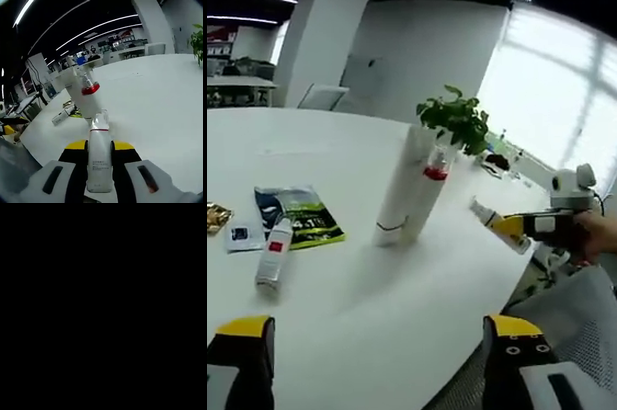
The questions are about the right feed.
Say which is nearer to the lens: the gold sachet @ (209, 216) or the potted plant @ (455, 119). Answer in JSON. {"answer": "gold sachet"}
Guess how far the tall white bottle @ (402, 191) is from the lens. I need it in cm. Answer in JSON. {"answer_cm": 31.9}
From the gold sachet @ (209, 216), how far is the tall white bottle @ (402, 191) (cm)? Answer in JSON. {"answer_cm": 29.5}
The point at (518, 333) from the point at (342, 242), distance (cm)? Answer in JSON. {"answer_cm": 28.9}
Determine whether the red collar @ (435, 168) is positioned at a distance of less than 60 cm from the camera. Answer in JSON. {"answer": true}
Distance of the potted plant @ (455, 119) relative to the red collar @ (435, 168) (cm)? Answer in JSON. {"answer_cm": 73.4}
